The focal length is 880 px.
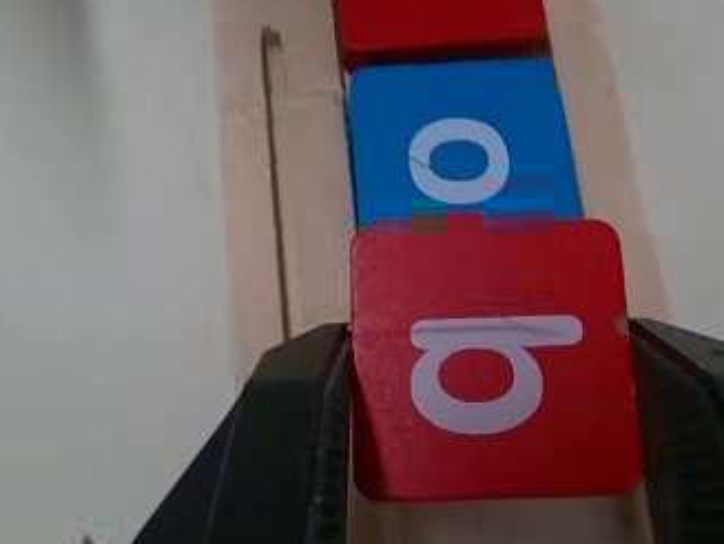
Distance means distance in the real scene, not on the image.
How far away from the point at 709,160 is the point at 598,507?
5.8 centimetres

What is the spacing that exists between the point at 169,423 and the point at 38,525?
20 mm

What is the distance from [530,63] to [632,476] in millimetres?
56

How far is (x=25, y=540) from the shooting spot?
0.112 m

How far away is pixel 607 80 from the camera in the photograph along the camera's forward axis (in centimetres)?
13.3

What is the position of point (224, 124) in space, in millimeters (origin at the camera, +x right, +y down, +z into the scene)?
(-20, -22, 129)

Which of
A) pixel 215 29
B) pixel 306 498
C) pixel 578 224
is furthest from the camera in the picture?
pixel 215 29

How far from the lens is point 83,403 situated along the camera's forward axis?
0.117 m

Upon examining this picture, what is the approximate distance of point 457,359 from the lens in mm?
94

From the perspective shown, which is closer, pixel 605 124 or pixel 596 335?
pixel 596 335

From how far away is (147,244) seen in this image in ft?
0.407

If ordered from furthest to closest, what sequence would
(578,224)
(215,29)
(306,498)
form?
(215,29), (578,224), (306,498)

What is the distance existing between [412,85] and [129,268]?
47mm

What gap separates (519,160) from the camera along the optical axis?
11.2 cm

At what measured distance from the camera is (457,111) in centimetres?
11.4

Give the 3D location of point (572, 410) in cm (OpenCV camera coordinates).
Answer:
(2.2, 1.4, 9.1)

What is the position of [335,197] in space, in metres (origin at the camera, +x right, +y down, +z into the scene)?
(-0.004, -0.010, 0.123)

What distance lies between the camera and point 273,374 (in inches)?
3.40

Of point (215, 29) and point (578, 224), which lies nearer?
point (578, 224)

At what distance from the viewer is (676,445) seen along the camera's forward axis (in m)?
0.081

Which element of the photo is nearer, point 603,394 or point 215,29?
point 603,394
